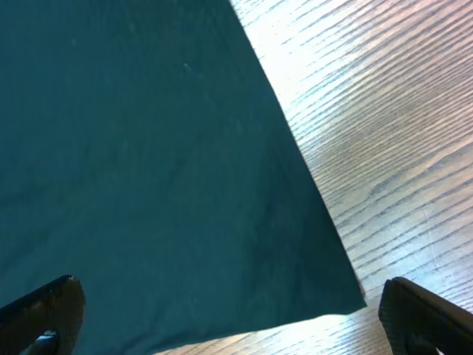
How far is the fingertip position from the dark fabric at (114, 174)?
~24.0 cm.
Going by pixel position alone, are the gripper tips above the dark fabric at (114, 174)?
No.
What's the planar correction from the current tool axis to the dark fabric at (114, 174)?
Left 11.3 cm; down 5.3 cm.
